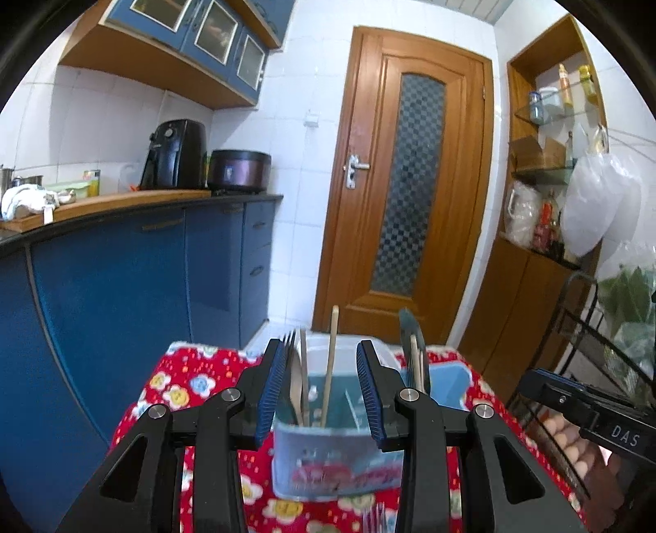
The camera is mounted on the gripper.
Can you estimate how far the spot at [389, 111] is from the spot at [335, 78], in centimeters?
35.6
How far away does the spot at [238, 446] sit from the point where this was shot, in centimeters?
6.3
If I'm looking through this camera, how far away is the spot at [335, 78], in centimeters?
107.1
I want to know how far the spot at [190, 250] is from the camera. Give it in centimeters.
68.1
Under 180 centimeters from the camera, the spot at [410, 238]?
Yep
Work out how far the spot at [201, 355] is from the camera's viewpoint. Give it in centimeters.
37.7
